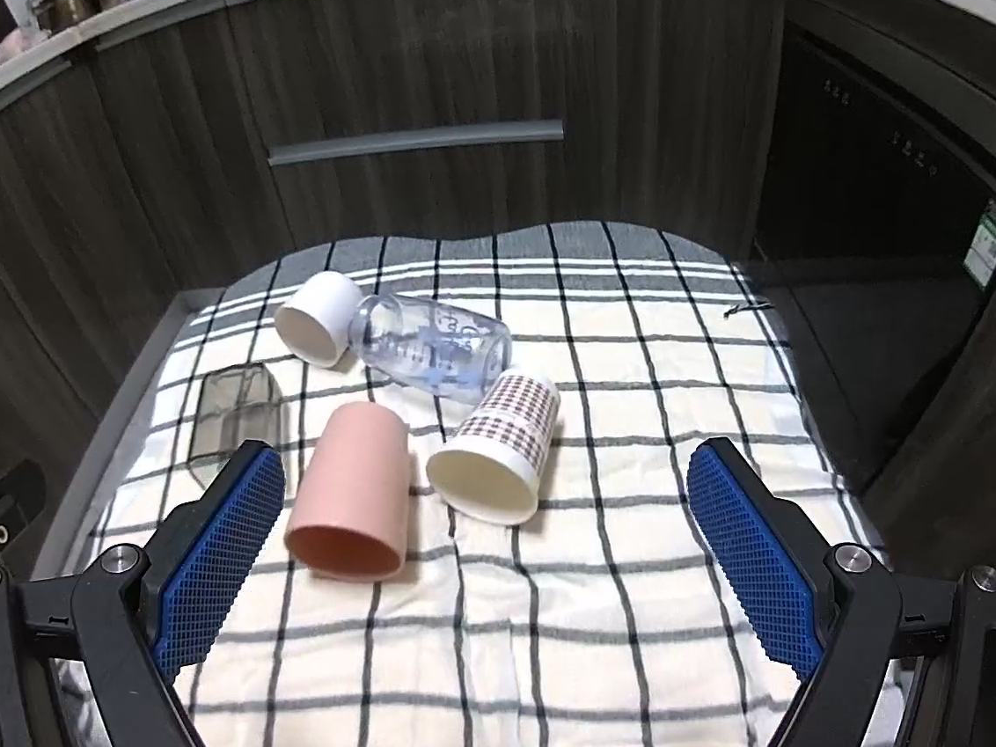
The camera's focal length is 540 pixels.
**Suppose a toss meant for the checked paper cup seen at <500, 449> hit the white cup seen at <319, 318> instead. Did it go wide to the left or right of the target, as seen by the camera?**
left

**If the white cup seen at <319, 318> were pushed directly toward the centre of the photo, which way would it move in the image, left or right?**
right

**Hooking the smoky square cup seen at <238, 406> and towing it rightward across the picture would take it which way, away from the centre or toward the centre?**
toward the centre

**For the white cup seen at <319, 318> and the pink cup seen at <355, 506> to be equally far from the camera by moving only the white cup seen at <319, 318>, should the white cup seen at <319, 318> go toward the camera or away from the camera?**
toward the camera

